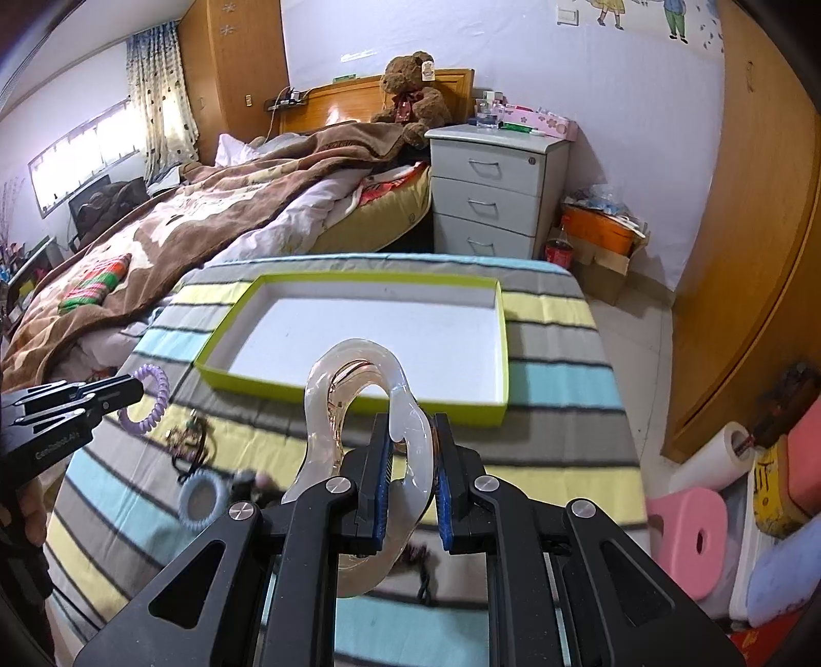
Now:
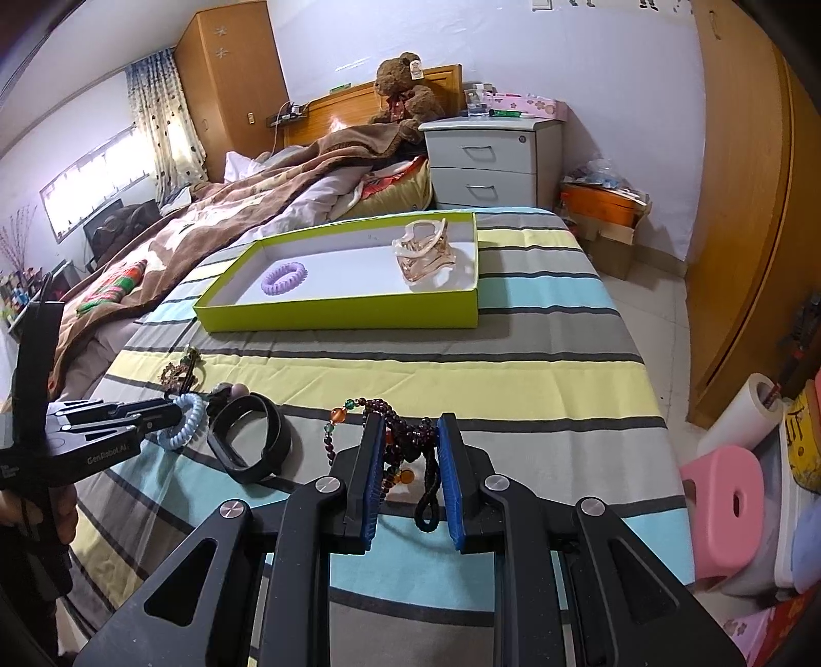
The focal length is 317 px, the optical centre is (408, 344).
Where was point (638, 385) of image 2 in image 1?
[632, 492]
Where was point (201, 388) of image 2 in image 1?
[214, 461]
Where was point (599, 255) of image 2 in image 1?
[592, 280]
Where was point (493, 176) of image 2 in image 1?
[497, 194]
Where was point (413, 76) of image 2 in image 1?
[424, 77]
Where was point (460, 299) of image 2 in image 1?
[490, 410]
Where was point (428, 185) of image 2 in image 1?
[427, 193]
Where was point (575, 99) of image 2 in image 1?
[588, 120]
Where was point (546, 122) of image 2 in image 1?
[557, 144]
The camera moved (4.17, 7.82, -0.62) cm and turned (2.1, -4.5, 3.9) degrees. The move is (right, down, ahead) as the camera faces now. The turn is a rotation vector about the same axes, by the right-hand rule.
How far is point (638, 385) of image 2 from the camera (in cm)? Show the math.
Match in image 1: (632, 492)
Lens distortion: too large to triangulate
Depth by eye: about 16.2 cm
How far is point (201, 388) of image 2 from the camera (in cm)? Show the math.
Match in image 1: (214, 461)
Lens distortion: too large to triangulate
Depth by eye: about 22.8 cm
